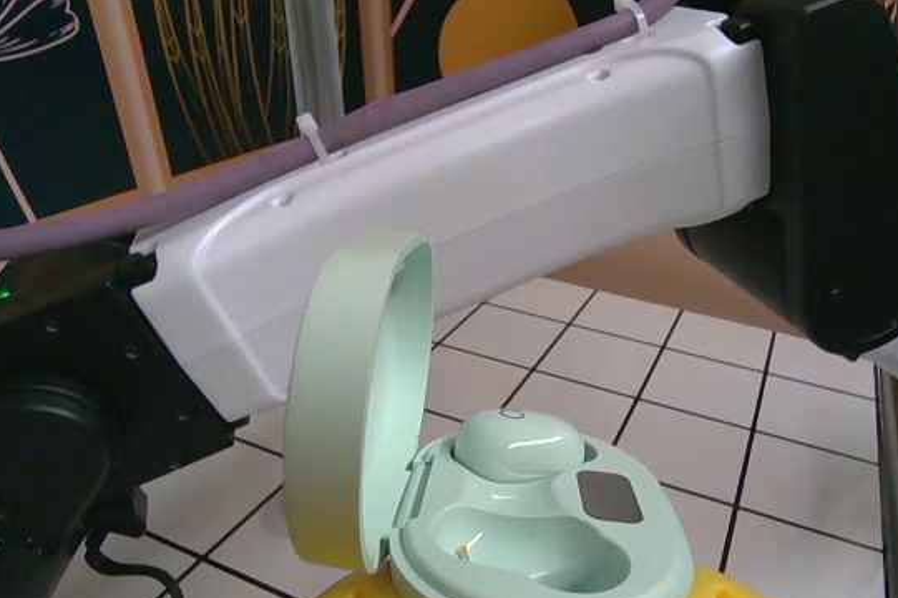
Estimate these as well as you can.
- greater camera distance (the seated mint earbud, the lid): seated mint earbud
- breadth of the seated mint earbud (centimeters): 1.1
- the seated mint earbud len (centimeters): 2.0
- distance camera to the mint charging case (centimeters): 7.3
